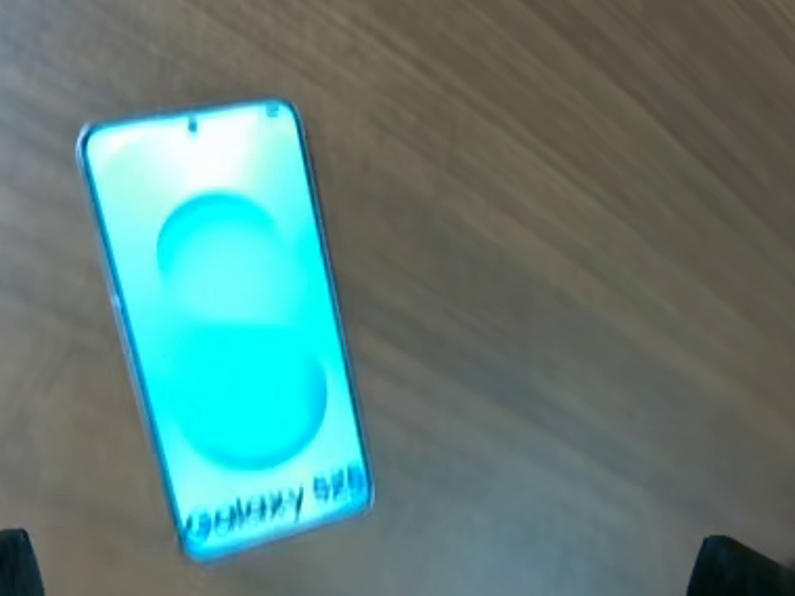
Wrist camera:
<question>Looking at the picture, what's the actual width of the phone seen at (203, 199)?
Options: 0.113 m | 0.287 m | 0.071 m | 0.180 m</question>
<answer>0.071 m</answer>
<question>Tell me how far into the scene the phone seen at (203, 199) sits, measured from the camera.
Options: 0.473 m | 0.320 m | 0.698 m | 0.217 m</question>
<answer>0.217 m</answer>
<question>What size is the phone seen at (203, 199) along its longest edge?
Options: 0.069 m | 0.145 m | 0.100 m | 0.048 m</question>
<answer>0.145 m</answer>
